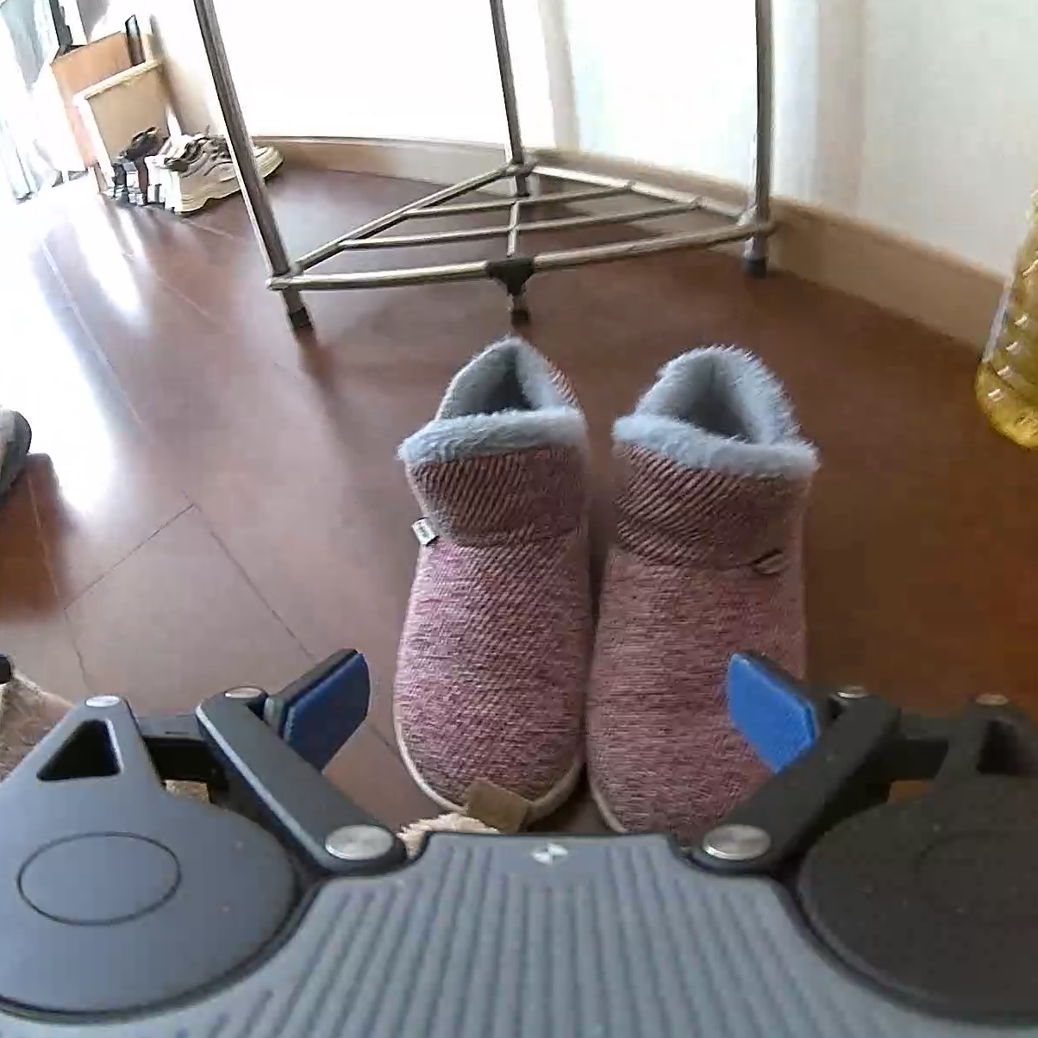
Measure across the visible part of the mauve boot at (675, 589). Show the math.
Real size: about 8.0 cm
Endpoints: (604, 583), (802, 602)
Size in pixels = sqrt((802 - 604)^2 + (602 - 583)^2) = 199 px
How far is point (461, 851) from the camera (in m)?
0.06
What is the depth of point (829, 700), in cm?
9.3
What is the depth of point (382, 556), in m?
0.37
